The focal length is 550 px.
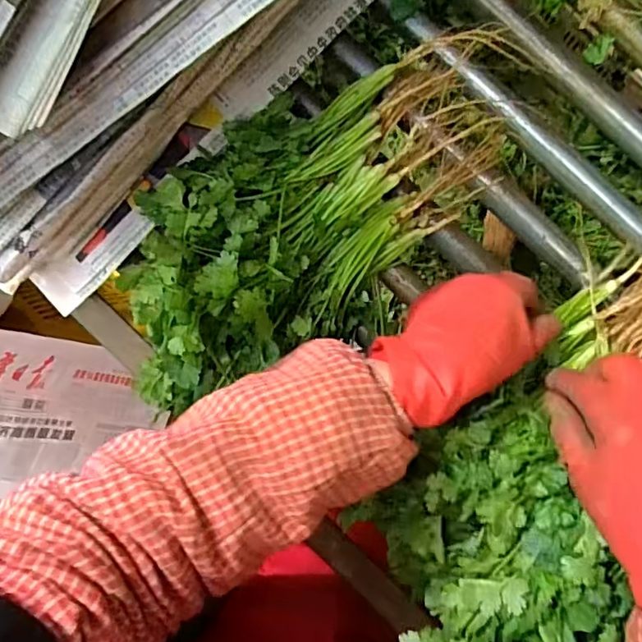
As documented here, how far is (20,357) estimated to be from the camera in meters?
0.658

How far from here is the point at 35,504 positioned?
0.257 metres

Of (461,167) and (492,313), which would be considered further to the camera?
(461,167)

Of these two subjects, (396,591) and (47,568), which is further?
(396,591)

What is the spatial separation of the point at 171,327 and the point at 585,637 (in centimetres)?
31.9

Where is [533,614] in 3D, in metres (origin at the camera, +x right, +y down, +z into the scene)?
(0.125, 0.172, 0.325)

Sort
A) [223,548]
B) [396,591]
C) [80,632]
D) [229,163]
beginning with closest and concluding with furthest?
[80,632] < [223,548] < [229,163] < [396,591]

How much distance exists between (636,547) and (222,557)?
8.34 inches

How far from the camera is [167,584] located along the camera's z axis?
10.37 inches

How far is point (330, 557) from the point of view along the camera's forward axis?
438 mm

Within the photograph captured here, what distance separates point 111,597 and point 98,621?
0.013m

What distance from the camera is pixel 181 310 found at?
1.180 ft

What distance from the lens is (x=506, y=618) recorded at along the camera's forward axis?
0.332 metres

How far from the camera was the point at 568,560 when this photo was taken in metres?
0.330

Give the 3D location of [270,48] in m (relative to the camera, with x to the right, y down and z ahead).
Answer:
(-0.036, -0.193, 0.392)

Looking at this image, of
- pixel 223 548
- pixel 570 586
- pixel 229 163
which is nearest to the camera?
pixel 223 548

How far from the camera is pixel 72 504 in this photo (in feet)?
0.855

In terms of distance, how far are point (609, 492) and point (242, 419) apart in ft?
0.656

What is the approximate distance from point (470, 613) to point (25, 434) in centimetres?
60.5

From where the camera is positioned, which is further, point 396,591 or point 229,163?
point 396,591

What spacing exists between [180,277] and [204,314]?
34 millimetres

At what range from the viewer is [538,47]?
1.303ft

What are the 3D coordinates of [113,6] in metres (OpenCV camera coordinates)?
(-0.094, -0.144, 0.252)
